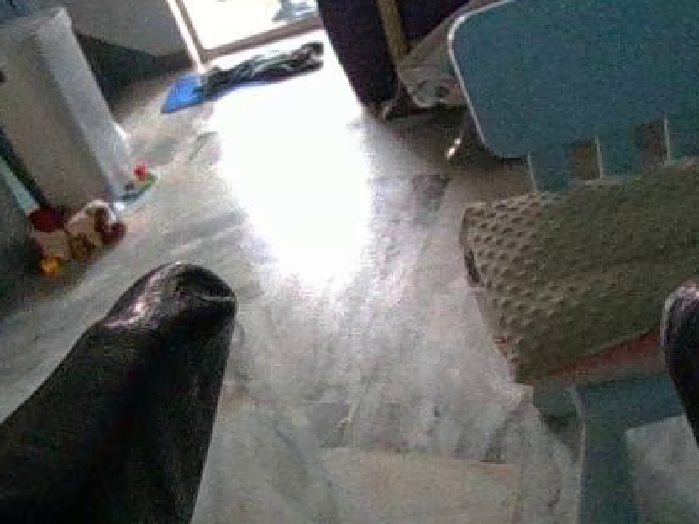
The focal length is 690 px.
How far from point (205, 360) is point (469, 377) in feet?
3.747

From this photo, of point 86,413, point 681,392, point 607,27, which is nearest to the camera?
point 86,413

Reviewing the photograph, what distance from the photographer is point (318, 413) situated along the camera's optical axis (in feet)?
4.037

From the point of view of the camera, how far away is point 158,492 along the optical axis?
75 mm

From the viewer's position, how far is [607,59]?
0.804 meters

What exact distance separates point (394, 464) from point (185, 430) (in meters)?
1.062

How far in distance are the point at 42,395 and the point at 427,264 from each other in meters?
1.425

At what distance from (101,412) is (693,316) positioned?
0.242 ft

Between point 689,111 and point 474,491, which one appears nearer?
point 689,111

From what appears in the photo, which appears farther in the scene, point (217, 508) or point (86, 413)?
point (217, 508)

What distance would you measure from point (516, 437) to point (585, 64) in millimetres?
573

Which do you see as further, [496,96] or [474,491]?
[474,491]

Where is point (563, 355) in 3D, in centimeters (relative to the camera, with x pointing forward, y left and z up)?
(67.8, -21.6, -9.4)

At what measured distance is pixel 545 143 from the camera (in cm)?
84.8

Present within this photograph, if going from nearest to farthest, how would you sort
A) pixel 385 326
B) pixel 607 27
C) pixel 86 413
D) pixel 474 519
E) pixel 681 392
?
pixel 86 413
pixel 681 392
pixel 607 27
pixel 474 519
pixel 385 326

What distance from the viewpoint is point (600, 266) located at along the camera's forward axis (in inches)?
28.28

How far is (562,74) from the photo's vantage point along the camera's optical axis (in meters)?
0.812

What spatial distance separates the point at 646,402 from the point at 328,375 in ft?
2.264

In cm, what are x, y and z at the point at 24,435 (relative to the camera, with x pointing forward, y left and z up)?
(6.6, 3.0, -1.6)

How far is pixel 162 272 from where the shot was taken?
9.5cm

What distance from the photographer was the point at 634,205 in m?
0.771

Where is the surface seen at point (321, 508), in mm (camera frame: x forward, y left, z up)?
(1071, 41, -382)

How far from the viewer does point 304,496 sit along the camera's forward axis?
1099mm
